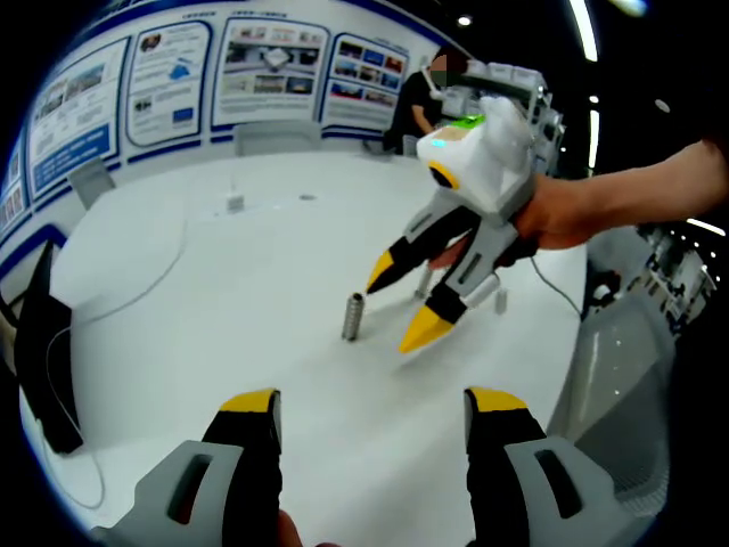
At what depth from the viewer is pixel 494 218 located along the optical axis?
14.8 centimetres

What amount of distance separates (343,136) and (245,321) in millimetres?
2477

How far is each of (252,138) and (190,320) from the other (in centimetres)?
93.4

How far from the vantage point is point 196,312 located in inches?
8.80

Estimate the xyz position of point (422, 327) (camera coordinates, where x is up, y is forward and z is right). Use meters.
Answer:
(-0.037, 0.178, 0.040)

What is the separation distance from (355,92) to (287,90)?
0.723m

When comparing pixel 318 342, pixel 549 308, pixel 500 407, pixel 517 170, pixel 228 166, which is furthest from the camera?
pixel 228 166

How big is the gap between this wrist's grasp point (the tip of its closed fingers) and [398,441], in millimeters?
94

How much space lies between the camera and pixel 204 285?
257mm

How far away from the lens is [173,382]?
0.156 metres

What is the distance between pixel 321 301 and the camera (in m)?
0.281

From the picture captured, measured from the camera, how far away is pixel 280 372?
0.655 feet

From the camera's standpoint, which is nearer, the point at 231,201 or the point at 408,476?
the point at 408,476

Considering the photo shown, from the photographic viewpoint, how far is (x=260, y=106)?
4.931 ft

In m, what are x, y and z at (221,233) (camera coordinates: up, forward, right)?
(0.079, 0.355, -0.252)

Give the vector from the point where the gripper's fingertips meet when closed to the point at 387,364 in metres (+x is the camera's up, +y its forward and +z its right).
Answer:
(-0.025, 0.113, 0.015)

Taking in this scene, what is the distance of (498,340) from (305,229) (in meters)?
0.350

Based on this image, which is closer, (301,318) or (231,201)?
(301,318)

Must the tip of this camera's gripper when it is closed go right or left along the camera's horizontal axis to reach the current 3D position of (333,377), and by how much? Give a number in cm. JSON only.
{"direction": "left", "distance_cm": 3.6}

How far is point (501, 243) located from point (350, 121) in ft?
8.328

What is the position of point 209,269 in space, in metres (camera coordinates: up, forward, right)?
(0.013, 0.282, -0.220)

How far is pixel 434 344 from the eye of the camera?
25.8 cm

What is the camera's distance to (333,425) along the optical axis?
0.559ft

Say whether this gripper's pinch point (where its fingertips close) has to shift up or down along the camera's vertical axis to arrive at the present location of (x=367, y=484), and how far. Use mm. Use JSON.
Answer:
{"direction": "down", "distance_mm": 96}

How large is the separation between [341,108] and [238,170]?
1.866 metres

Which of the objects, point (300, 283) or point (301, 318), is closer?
point (301, 318)

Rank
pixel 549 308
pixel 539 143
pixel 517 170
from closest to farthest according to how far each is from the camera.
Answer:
pixel 517 170 → pixel 549 308 → pixel 539 143
